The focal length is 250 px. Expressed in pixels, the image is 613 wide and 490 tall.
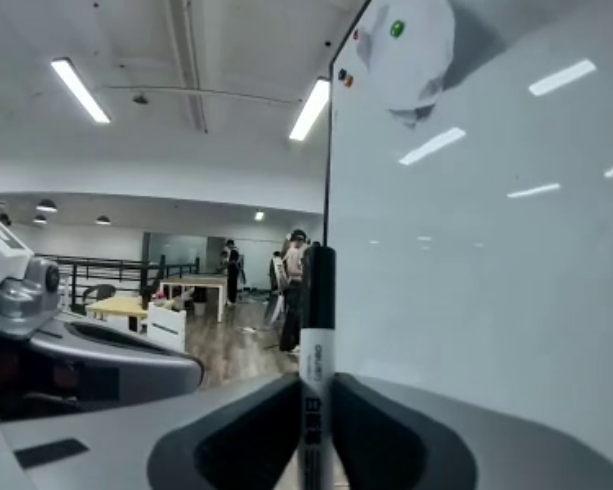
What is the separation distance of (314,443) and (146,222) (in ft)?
19.429

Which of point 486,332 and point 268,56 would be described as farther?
point 268,56

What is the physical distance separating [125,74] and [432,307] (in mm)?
4254

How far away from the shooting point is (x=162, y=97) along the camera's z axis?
3.085 metres

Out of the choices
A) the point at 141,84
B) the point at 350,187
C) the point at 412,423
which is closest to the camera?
the point at 412,423

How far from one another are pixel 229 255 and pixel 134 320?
330.5 cm

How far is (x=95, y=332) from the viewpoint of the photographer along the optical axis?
13.3cm

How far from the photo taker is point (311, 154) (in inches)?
166.30

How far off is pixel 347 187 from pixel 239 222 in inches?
194.16

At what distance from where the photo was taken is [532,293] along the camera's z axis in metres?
0.143

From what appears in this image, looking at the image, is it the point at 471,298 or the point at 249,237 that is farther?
the point at 249,237

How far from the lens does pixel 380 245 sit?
362mm

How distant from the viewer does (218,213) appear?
5121mm

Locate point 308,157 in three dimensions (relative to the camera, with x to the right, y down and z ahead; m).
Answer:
(0.024, -1.538, 4.215)

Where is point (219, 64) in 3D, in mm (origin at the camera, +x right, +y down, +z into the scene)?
(-1040, -2148, 2504)

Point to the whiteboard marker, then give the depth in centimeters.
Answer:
(316, 311), 11.3 centimeters

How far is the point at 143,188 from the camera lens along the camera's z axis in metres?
3.504

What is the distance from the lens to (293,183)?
164.77 inches
